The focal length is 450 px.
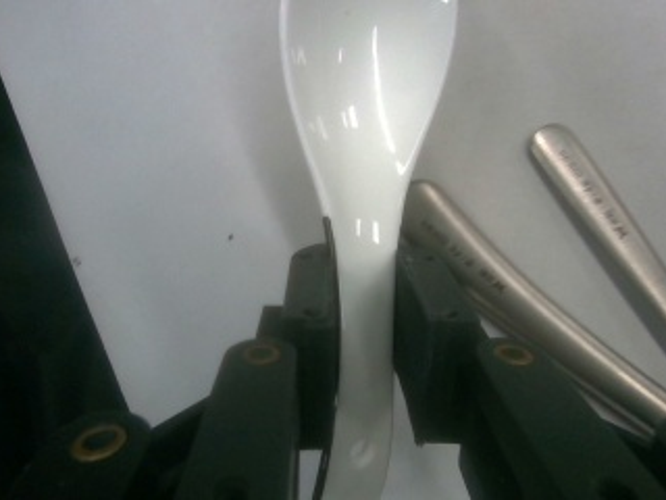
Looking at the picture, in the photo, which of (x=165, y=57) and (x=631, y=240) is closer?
(x=631, y=240)

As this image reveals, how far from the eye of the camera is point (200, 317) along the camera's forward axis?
13.8 centimetres

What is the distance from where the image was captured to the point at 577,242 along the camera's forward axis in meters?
0.132

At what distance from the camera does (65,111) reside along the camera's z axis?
15.3 cm

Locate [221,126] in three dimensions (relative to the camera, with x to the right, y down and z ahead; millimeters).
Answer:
(-36, -40, 147)

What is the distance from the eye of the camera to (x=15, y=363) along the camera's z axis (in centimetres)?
15.0

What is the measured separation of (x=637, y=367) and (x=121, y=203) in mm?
161

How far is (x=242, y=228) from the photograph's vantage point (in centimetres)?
14.1

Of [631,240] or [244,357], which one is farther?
[631,240]

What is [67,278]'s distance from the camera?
14.6 centimetres

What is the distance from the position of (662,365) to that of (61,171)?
192 mm

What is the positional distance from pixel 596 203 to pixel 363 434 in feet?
0.317

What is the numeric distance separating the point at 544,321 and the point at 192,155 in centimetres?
11.7

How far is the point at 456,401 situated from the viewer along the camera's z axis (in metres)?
0.069

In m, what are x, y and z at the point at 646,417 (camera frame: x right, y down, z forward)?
(0.081, 0.043, 0.117)

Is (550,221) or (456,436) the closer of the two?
(456,436)

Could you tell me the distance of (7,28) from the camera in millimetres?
160
